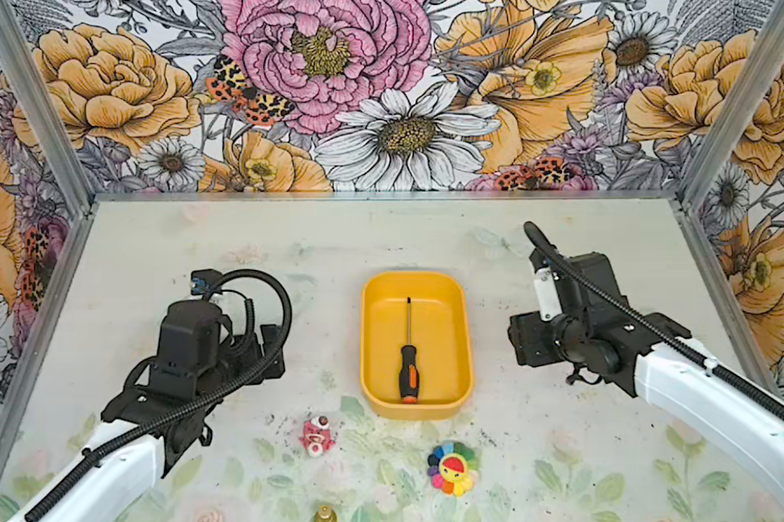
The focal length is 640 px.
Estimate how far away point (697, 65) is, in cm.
106.7
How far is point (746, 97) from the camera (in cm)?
108.3
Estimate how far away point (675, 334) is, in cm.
61.7
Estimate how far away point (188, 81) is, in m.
1.08
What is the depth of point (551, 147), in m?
1.20
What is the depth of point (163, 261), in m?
1.14
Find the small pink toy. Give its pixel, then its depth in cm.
(317, 439), 88.0 cm
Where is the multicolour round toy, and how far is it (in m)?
(452, 466), 0.880 m
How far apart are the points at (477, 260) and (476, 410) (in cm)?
29.9
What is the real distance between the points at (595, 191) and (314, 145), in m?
0.58
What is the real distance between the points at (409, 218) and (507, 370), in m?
0.36
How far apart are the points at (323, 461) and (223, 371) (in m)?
0.26
